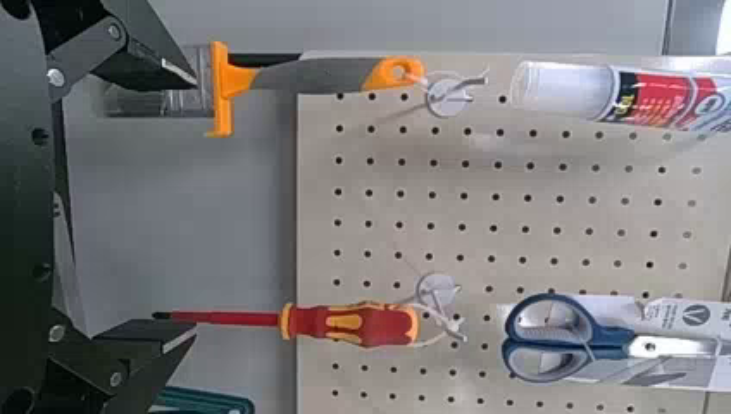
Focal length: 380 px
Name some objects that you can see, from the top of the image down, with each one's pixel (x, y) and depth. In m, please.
orange gray scraper: [324, 75]; 0.253 m
white plastic hook: [449, 95]; 0.329 m
beige pegboard: [493, 197]; 0.342 m
white plastic hook: [435, 292]; 0.354 m
red screwdriver: [366, 325]; 0.260 m
blue scissors: [552, 337]; 0.284 m

